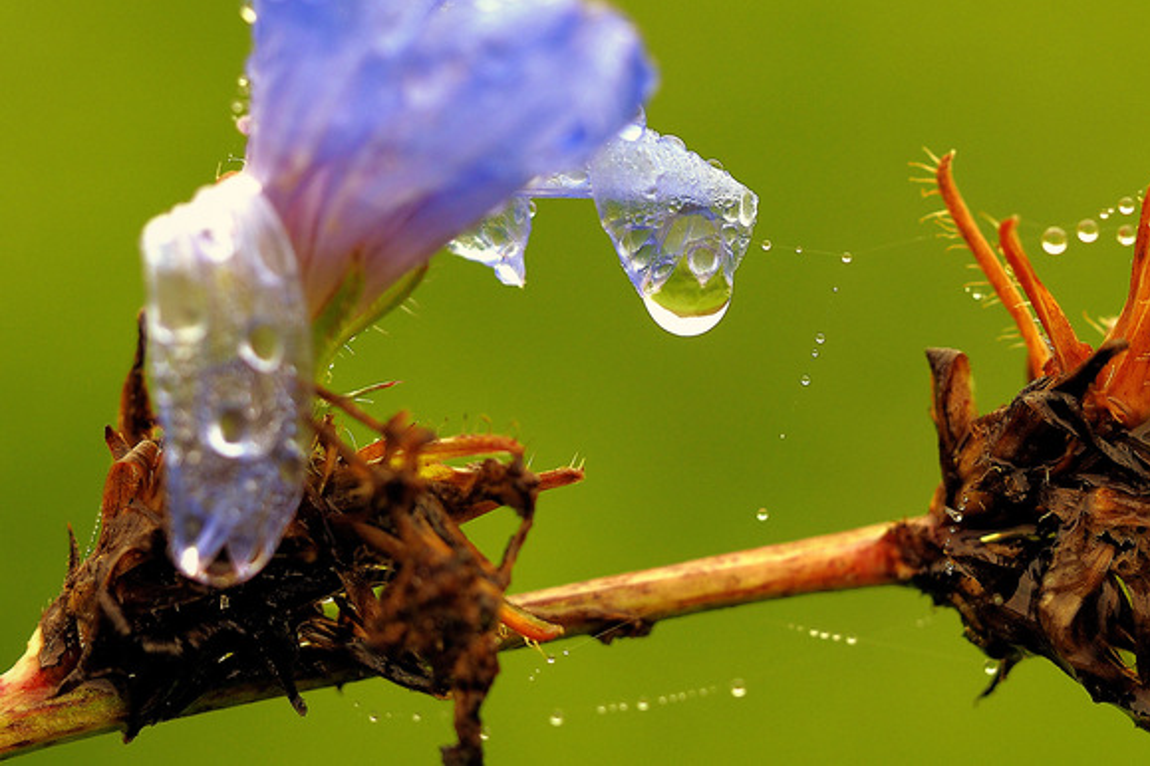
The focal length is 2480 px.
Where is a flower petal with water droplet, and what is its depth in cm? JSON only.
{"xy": [225, 376], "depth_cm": 7.7}
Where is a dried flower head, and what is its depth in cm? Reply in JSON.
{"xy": [1147, 453], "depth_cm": 8.9}
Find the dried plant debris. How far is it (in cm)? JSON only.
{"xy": [1081, 540], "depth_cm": 8.8}
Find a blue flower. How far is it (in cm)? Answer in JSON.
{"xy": [356, 159], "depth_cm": 7.9}
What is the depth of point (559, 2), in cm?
7.6
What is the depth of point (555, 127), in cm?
7.6
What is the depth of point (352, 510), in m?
0.083
